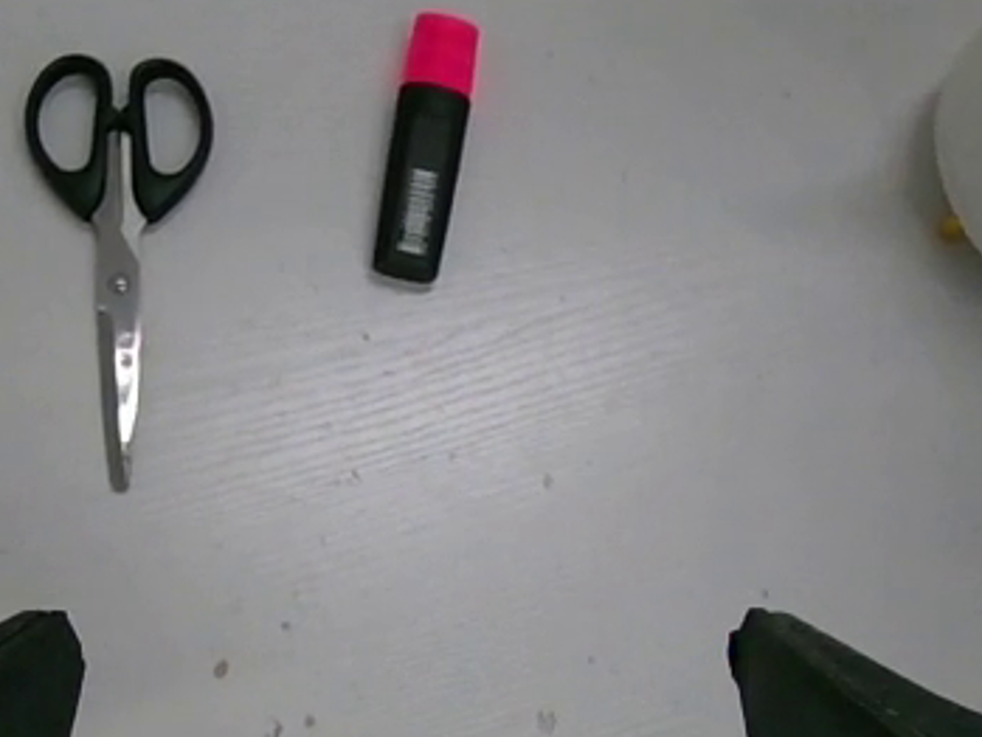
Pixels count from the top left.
Q1. In 'from the camera, the pink-capped marker seen at 445,40 is on the ___ of the black-handled scissors seen at 88,195', which option is correct, left or right?
A1. Right.

Q2. Treating the picture as a map oriented with north at the top, which is further south: the black-handled scissors seen at 88,195 or the pink-capped marker seen at 445,40?
A2. The black-handled scissors.

Q3. Is it wrong to say the black-handled scissors seen at 88,195 isn't to the left of the pink-capped marker seen at 445,40?
A3. Yes.

